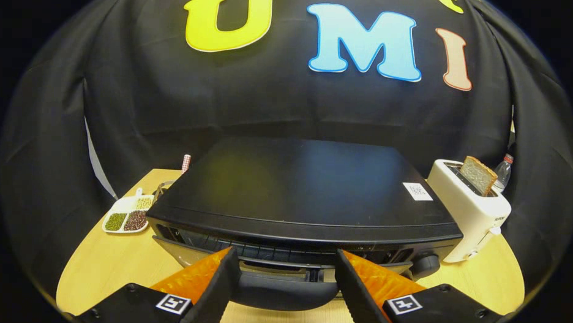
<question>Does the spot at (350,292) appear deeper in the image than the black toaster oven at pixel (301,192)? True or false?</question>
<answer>false</answer>
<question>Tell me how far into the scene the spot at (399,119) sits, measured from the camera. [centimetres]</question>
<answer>It's about 53.6 cm away.</answer>
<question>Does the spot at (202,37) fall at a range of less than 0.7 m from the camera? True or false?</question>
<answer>true</answer>
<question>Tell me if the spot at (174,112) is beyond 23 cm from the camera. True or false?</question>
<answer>true</answer>
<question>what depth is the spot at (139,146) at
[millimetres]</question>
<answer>601 mm, roughly.</answer>
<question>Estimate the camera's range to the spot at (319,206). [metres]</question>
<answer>Roughly 0.177 m from the viewpoint.</answer>
